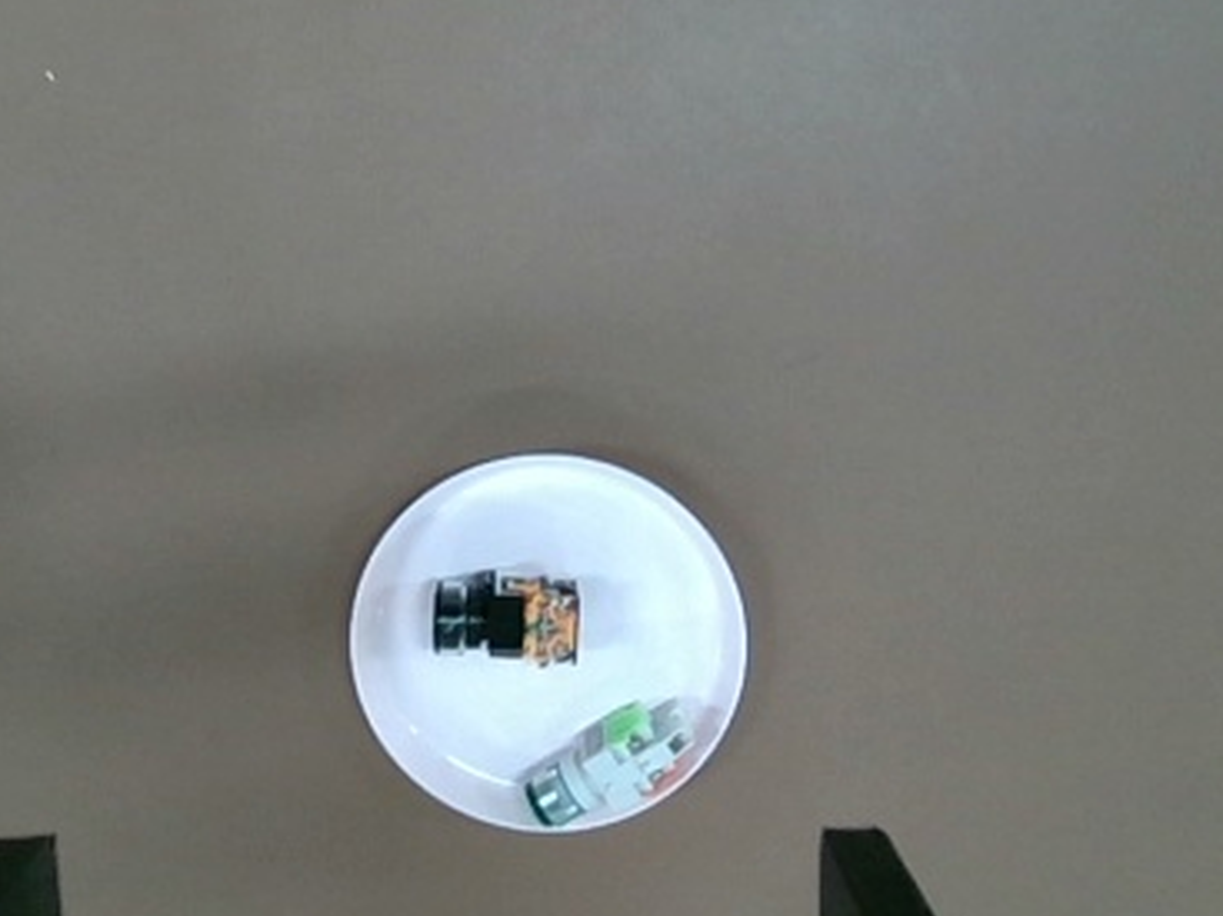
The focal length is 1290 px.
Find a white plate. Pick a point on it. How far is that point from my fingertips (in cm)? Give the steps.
Where the fingertips would meet: pixel (439, 857), depth ≈ 16.4 cm
White plate: pixel (468, 724), depth ≈ 62.2 cm
Forward = object depth − fingertip depth = 62.2 − 16.4 = 45.8 cm
Right of the fingertips ≈ -1.6 cm
Down from the fingertips ≈ 10.2 cm
Total distance = √(forward² + right² + down²) = √(45.8² + (-1.6)² + 10.2²) = 46.9 cm
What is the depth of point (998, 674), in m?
0.611
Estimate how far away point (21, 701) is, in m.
0.636
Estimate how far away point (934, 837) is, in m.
0.625
